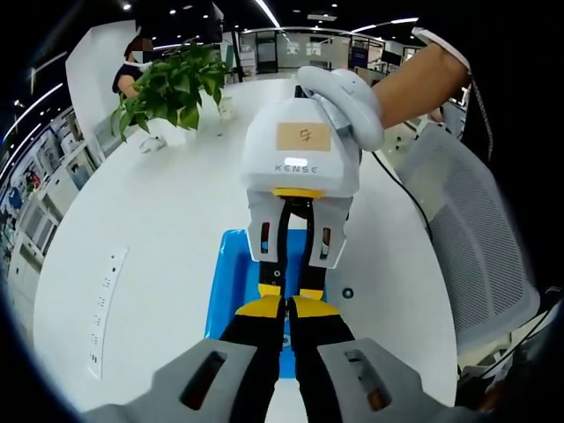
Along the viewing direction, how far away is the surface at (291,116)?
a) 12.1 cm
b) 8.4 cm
b)
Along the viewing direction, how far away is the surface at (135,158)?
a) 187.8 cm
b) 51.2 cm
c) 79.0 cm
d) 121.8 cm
b)
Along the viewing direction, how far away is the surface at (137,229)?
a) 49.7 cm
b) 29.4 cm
b)
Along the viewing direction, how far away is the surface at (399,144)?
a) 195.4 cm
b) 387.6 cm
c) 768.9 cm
a)
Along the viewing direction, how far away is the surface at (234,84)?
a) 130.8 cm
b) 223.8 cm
a)
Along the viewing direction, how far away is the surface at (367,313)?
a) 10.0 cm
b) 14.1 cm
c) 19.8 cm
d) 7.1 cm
c)
